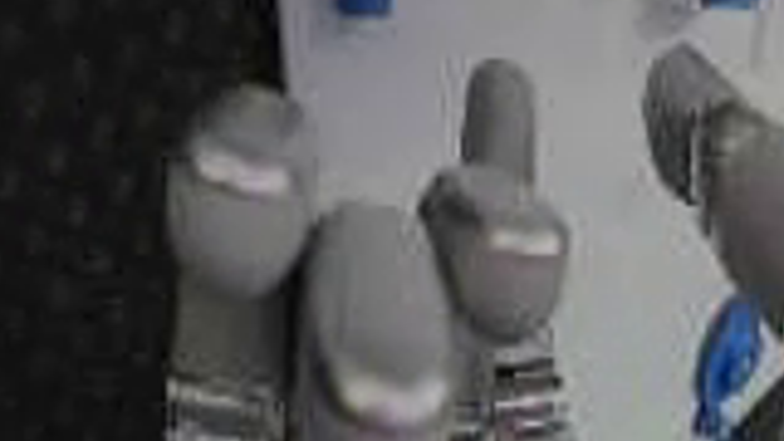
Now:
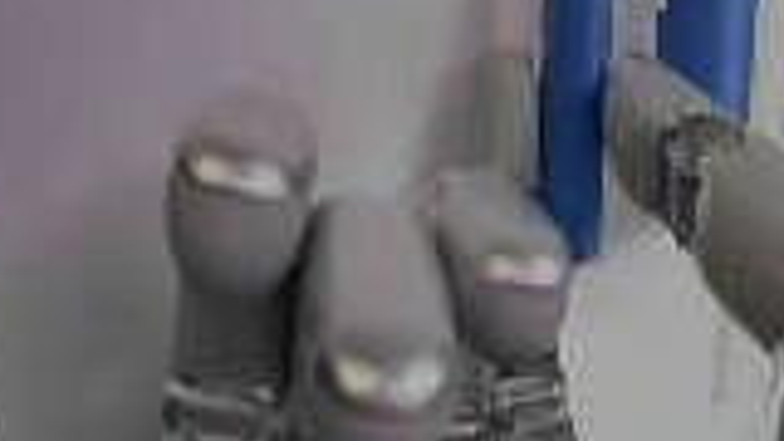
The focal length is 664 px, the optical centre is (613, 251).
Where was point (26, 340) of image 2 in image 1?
out of view
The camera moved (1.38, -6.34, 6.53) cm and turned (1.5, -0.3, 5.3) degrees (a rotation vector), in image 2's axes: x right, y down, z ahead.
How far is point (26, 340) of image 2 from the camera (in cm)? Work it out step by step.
In image 1: out of view, so can't triangulate
Depth by eye ~ 7.9 cm
